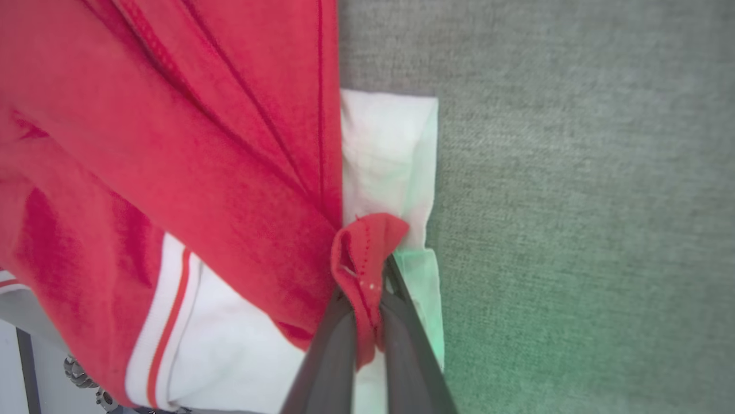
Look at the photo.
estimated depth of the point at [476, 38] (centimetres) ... 7.0
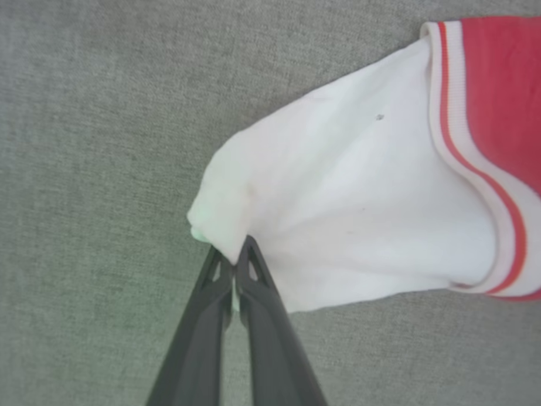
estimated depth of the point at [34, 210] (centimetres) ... 11.1
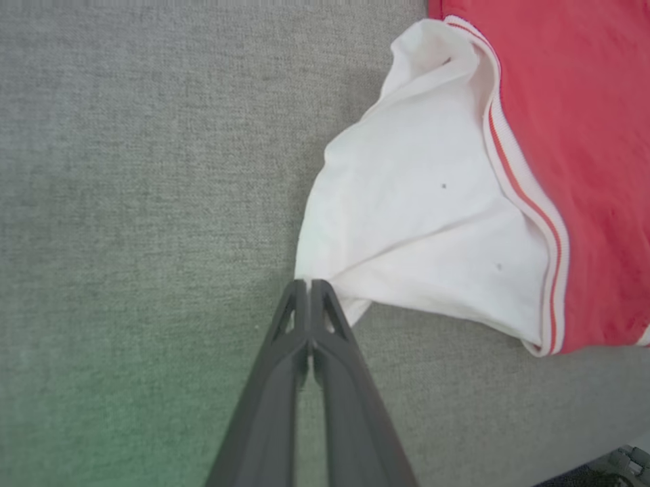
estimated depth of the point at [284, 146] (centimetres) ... 12.0
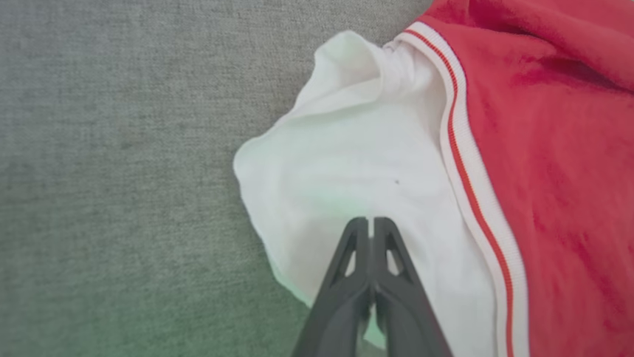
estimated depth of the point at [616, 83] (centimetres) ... 18.3
